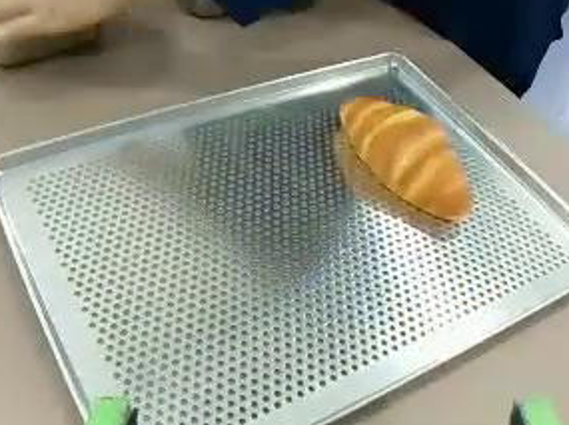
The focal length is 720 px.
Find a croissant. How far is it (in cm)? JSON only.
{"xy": [408, 152], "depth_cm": 55.0}
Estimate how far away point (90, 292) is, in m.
0.47
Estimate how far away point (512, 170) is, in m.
0.61
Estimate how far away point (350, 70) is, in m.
0.68
